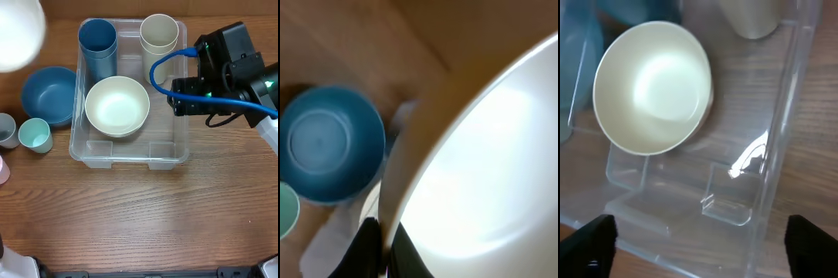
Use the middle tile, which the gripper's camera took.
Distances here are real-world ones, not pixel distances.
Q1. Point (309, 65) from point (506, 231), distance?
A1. about 34.7 cm

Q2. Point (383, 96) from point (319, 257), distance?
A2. about 30.4 cm

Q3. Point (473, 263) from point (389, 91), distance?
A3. about 36.6 cm

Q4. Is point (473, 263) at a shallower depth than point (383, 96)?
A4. yes

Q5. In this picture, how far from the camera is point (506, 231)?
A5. about 17.7 cm

